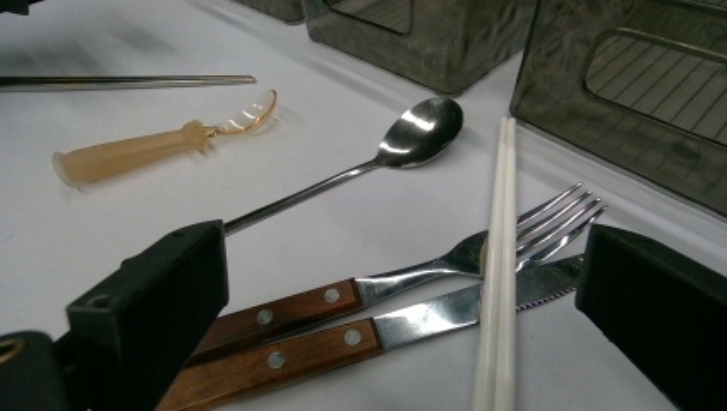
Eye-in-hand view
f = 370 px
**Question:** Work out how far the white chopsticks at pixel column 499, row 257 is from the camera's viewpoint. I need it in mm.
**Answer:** 150 mm

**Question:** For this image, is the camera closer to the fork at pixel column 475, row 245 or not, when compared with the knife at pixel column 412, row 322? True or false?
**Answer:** False

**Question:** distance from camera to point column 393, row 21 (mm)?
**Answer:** 247 mm

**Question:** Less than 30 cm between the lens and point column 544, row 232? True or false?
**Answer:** True

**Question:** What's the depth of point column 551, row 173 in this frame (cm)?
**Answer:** 18.6 cm

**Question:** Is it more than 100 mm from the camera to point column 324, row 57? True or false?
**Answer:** True

